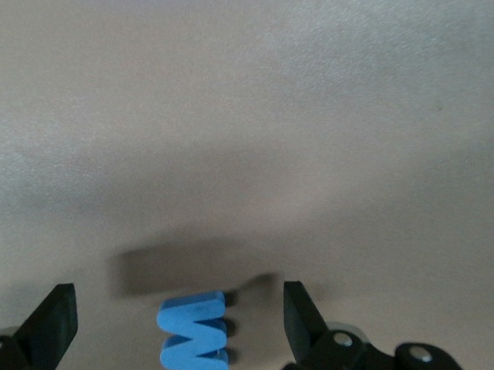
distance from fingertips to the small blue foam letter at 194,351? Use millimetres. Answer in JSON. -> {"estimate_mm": 29}
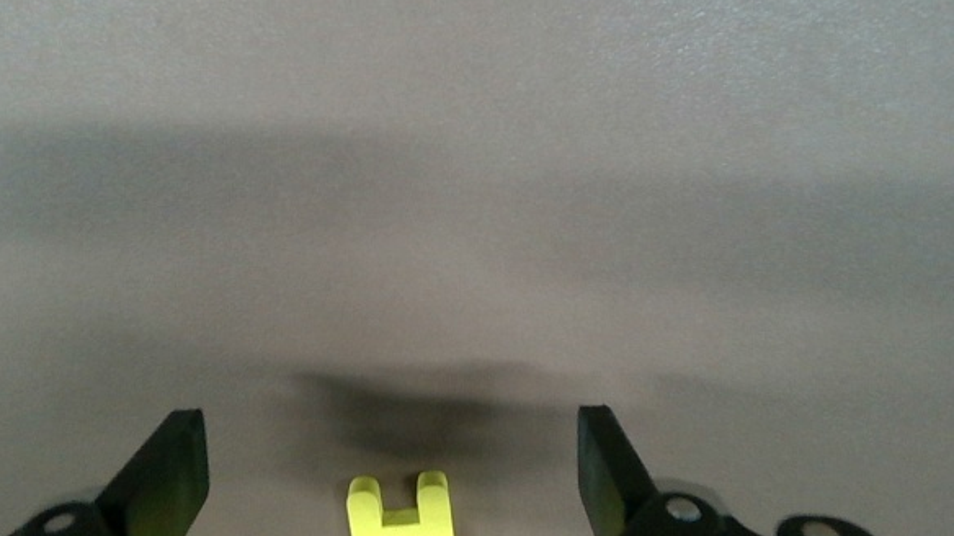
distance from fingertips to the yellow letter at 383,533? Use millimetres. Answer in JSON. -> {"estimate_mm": 44}
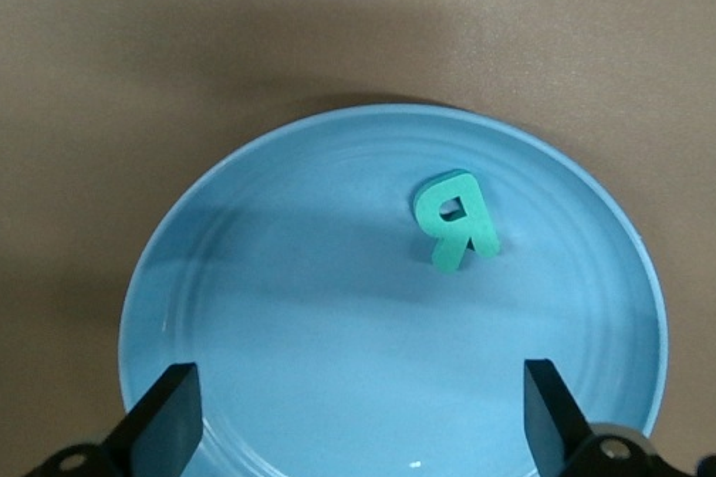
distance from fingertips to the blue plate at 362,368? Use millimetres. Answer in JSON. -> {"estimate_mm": 57}
